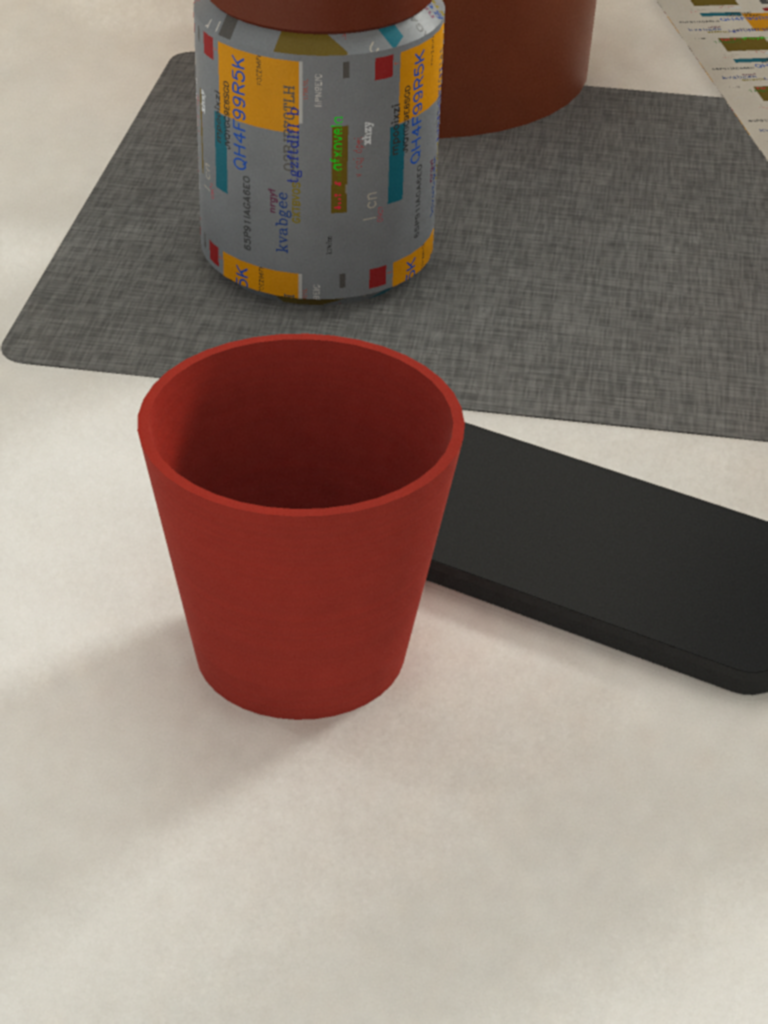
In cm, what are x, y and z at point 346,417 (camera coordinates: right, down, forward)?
(-1.1, -2.7, 54.0)

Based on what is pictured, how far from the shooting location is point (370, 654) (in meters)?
0.513

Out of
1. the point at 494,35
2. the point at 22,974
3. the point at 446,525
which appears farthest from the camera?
the point at 494,35

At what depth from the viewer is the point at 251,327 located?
0.686m

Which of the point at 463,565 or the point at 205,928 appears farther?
the point at 463,565

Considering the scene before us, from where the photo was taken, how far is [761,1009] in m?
0.448

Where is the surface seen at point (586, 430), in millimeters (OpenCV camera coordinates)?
(68, -27, 641)

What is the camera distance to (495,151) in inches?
31.75

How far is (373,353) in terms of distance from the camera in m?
0.528

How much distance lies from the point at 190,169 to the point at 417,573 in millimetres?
332

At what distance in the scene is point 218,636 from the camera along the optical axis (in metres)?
0.509

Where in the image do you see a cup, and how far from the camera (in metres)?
[300,573], 0.480 metres

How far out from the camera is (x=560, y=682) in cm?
53.8

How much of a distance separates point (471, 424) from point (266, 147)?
0.124m

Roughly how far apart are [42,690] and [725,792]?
0.617 ft

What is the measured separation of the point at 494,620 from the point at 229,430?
9.6 centimetres

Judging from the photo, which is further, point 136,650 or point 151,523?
point 151,523

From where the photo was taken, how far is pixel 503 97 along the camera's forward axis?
31.98 inches
